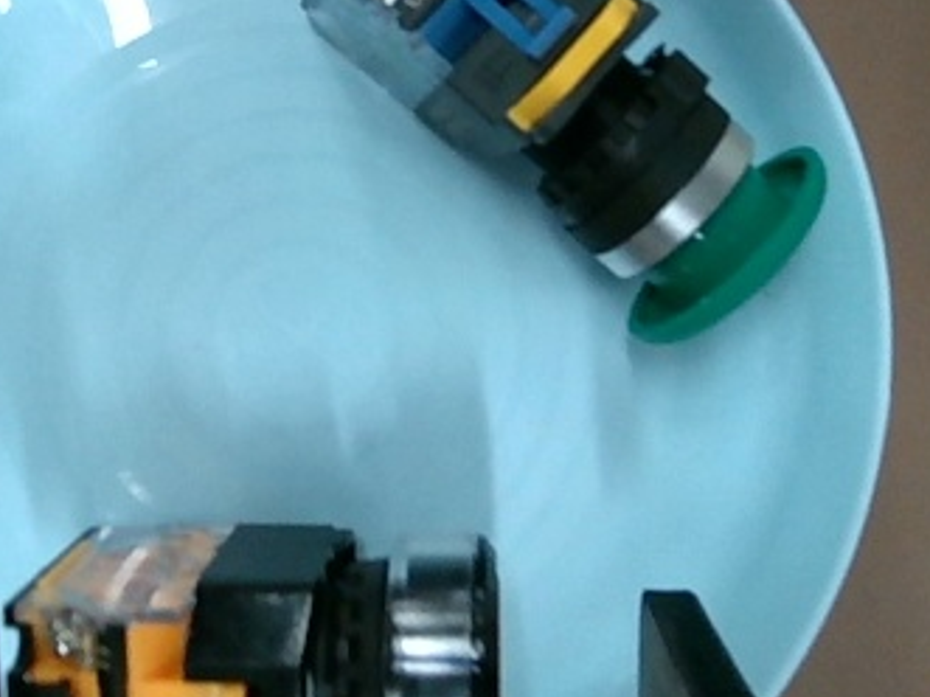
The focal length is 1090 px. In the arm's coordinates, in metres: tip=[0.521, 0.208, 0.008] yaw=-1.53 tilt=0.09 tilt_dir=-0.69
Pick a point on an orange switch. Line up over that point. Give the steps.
Orange switch: at (248, 661)
Going straight down, the gripper lands at: (325, 620)
Gap right in the picture: about -0.010 m
Gap up in the picture: about 0.002 m
Picture right, in the arm's axes = (cos(yaw), sin(yaw)) = (cos(-1.53), sin(-1.53)) = (0.041, -0.999)
Picture up, in the arm's axes = (-sin(yaw), cos(yaw)) = (0.999, 0.041)
Move = gap right * picture right + gap up * picture up = -0.010 * (0.041, -0.999) + 0.002 * (0.999, 0.041) = (0.002, 0.010) m
Goal = tip + move = (0.521, 0.208) + (0.002, 0.010) = (0.523, 0.218) m
Distance to move = sqrt(0.002^2 + 0.010^2) = 0.010 m
Lined up already (within 0.02 m)? 0.010 < 0.02, so yes
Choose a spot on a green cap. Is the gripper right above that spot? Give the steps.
Green cap: at (731, 248)
Going straight down, the gripper lands at: (325, 620)
Gap right in the picture: about 0.059 m
Gap up in the picture: about 0.057 m
Picture right, in the arm's axes = (cos(yaw), sin(yaw)) = (cos(-1.53), sin(-1.53)) = (0.041, -0.999)
Picture up, in the arm's axes = (-sin(yaw), cos(yaw)) = (0.999, 0.041)
Move = gap right * picture right + gap up * picture up = 0.059 * (0.041, -0.999) + 0.057 * (0.999, 0.041) = (0.059, -0.057) m
Goal = tip + move = (0.521, 0.208) + (0.059, -0.057) = (0.580, 0.151) m
Distance to move = sqrt(0.059^2 + (-0.057)^2) = 0.082 m
Lined up (within 0.02 m)? 0.082 >= 0.02, so no
